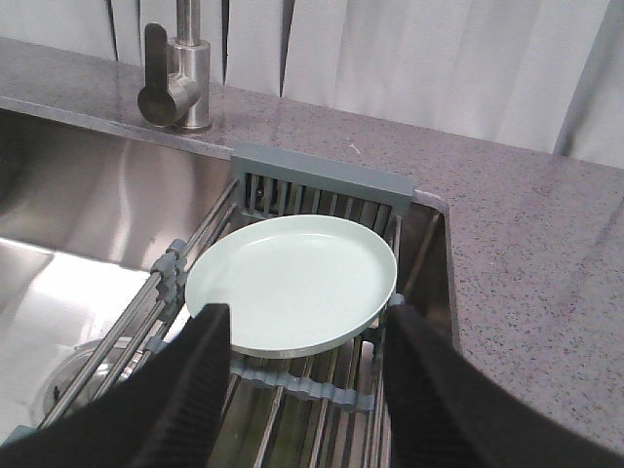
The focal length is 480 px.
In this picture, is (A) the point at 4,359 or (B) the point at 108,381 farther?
(A) the point at 4,359

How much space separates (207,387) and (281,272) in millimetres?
349

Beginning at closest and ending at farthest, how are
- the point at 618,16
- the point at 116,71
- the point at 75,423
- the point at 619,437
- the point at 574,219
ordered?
the point at 75,423 → the point at 619,437 → the point at 574,219 → the point at 618,16 → the point at 116,71

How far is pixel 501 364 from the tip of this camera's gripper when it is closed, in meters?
0.24

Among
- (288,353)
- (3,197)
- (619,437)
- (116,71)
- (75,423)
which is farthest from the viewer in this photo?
(116,71)

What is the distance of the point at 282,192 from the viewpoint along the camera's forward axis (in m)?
0.52

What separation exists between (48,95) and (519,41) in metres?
0.56

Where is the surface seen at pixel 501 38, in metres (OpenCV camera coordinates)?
(0.226, -0.217, 0.577)

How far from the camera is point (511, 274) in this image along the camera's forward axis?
15.83 inches

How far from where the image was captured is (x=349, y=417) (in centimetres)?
36.0

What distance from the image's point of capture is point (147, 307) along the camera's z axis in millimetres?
378

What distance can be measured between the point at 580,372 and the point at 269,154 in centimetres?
34.4

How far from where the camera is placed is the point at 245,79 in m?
0.66

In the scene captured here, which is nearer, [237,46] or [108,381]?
[108,381]

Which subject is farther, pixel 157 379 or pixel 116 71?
pixel 116 71

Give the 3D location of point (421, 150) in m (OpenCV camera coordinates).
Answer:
(0.134, -0.085, 0.586)

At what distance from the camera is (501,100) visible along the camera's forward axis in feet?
2.02

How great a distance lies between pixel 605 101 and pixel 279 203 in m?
0.42

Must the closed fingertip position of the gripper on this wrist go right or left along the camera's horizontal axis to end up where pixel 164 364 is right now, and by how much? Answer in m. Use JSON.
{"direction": "left", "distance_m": 0.026}

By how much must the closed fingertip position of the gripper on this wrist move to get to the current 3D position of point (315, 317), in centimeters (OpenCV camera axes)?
(0.3, 5.0, 27.3)

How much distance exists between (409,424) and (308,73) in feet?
1.93

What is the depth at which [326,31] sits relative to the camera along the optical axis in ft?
1.99

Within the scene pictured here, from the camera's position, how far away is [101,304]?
576mm

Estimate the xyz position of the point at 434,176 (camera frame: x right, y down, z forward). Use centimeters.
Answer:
(13.6, -4.8, 53.4)

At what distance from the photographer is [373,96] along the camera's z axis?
64.5cm

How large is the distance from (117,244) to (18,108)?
18.9 centimetres

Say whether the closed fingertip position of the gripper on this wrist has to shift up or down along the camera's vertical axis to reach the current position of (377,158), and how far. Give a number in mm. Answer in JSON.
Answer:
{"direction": "up", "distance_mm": 101}
